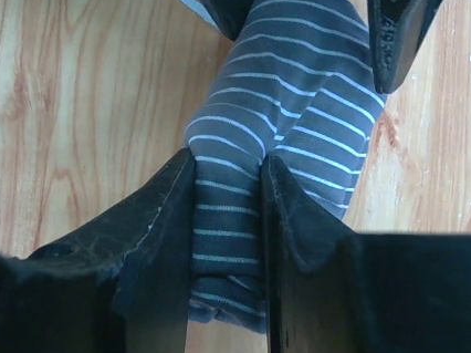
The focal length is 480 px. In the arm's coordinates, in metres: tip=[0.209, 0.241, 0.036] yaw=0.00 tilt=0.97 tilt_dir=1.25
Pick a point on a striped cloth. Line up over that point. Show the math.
Striped cloth: pixel (293, 104)
Where the gripper would land: (229, 164)
Gap right in the picture ≈ 0.015 m
Gap up in the picture ≈ 0.018 m
Picture right, in the arm's axes = (cos(yaw), sin(yaw)) = (cos(0.00), sin(0.00)) = (1.000, 0.000)
Picture up, in the arm's axes = (-sin(yaw), cos(yaw)) = (0.000, 1.000)
Move = gap right · picture right + gap up · picture up = 0.015 · (1.000, 0.000) + 0.018 · (0.000, 1.000) = (0.015, 0.018) m
Target = tip + move = (0.209, 0.241) + (0.015, 0.018) = (0.224, 0.259) m
Distance to move = √(0.015² + 0.018²) = 0.023 m
Lined up already (within 0.02 m)? 0.023 ≥ 0.02, so no
